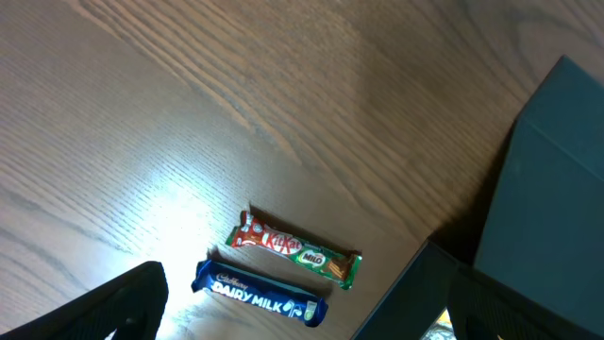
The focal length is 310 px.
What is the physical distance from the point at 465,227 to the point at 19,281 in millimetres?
492

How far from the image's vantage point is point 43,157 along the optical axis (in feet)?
1.013

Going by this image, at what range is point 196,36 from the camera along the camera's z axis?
300 mm

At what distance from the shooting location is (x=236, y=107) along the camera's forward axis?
312mm

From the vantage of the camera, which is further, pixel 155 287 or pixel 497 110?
pixel 497 110

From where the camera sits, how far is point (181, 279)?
0.335 metres

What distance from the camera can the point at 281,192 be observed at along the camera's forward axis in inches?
12.86

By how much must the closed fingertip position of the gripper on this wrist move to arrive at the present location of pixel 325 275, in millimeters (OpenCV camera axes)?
(22, 75, 221)

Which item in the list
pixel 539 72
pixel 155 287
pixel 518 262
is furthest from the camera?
pixel 539 72

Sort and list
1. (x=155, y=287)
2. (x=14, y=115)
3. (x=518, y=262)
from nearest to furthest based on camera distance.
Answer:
(x=155, y=287), (x=518, y=262), (x=14, y=115)

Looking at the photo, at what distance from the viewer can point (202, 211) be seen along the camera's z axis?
325 mm

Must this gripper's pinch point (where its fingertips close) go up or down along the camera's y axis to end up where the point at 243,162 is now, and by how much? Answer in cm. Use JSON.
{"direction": "up", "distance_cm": 4.1}

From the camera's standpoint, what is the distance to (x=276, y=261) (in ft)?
1.108

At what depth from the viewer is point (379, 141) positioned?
325mm

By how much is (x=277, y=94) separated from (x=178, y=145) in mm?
114

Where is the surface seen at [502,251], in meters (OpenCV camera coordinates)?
(0.180, 0.074, 0.276)

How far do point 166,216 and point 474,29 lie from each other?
376 millimetres

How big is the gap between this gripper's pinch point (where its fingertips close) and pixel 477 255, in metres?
0.234

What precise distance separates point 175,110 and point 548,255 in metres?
0.394

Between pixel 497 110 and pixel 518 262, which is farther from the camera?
pixel 497 110

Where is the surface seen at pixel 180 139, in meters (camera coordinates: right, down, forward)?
(-0.127, -0.032, 0.313)

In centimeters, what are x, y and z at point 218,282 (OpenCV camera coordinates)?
(-8.7, 11.4, 31.0)

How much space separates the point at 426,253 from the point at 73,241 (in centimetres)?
38.0

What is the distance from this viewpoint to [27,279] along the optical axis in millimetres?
327

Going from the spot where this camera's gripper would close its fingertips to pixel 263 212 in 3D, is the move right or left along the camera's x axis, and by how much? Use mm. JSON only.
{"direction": "left", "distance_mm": 42}

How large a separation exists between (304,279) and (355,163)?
0.140 m

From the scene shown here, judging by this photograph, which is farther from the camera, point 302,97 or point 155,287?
point 302,97
